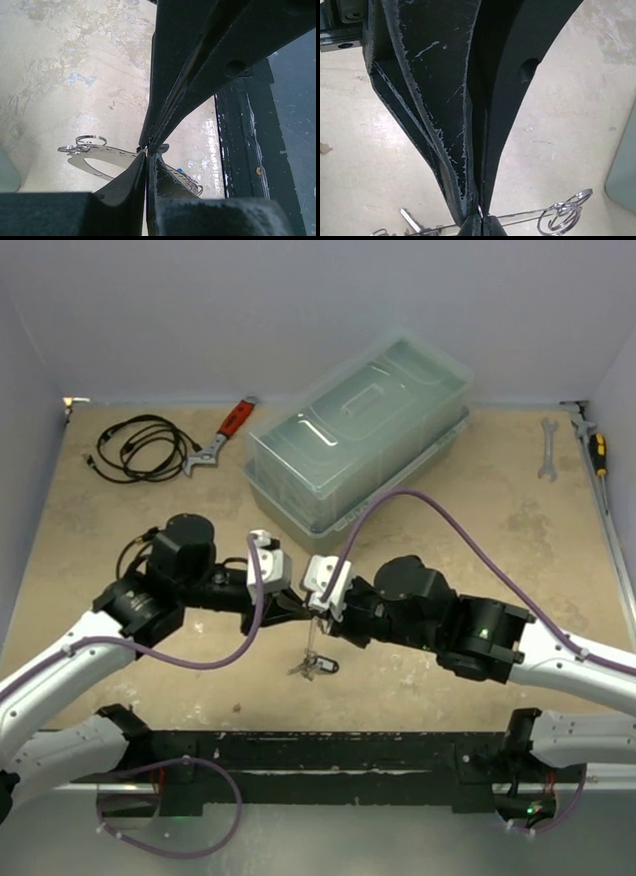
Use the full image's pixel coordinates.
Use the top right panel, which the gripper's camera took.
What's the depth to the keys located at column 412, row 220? 34.6cm
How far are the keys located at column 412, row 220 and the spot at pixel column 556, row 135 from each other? 19.4cm
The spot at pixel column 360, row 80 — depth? 39.6cm
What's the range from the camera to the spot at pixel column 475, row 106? 12.2cm
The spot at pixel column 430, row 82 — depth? 9.8cm
